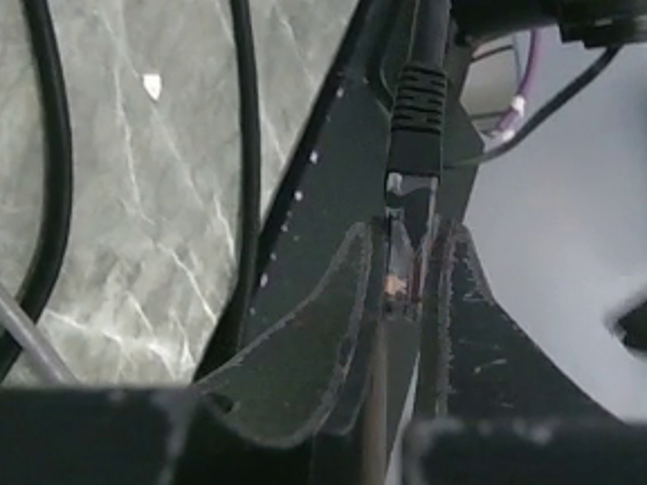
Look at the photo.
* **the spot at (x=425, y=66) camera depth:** 15 centimeters
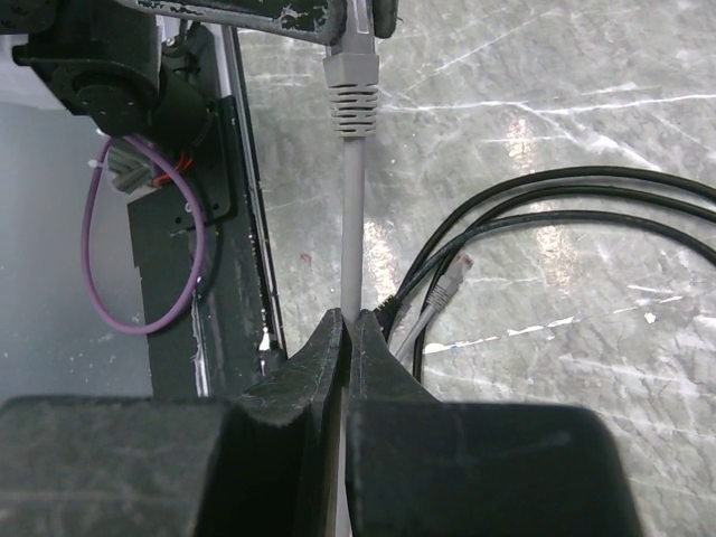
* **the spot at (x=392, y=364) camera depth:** 10 centimeters
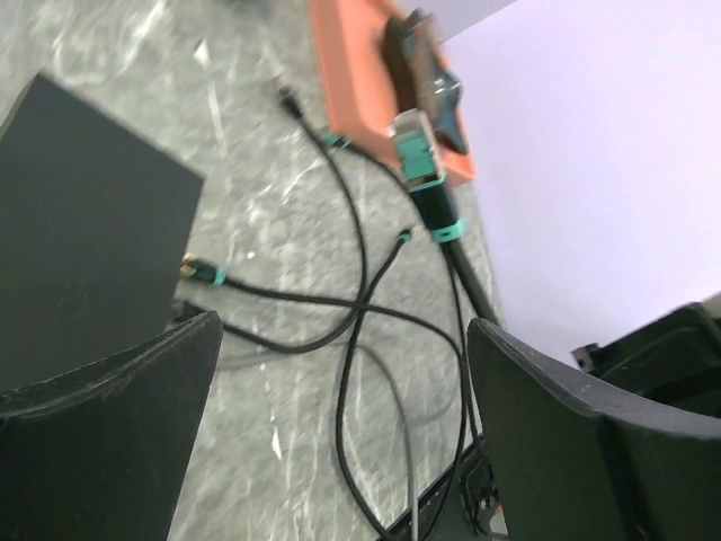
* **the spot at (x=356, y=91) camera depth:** 46 centimeters
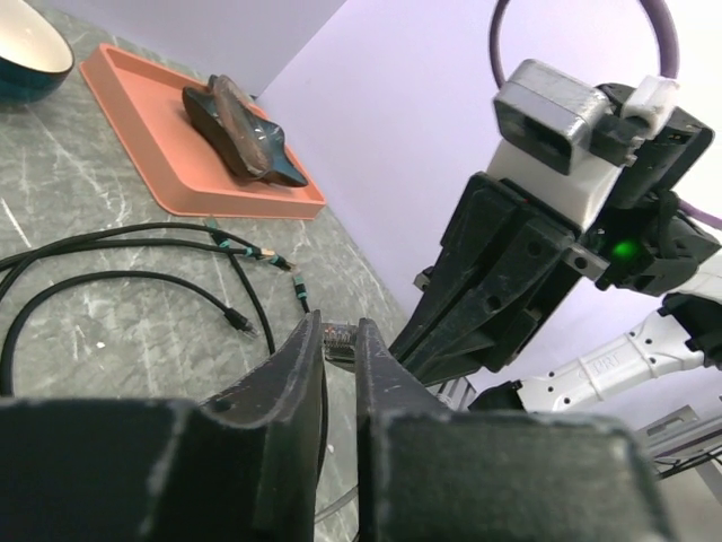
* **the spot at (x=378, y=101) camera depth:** 87 centimeters
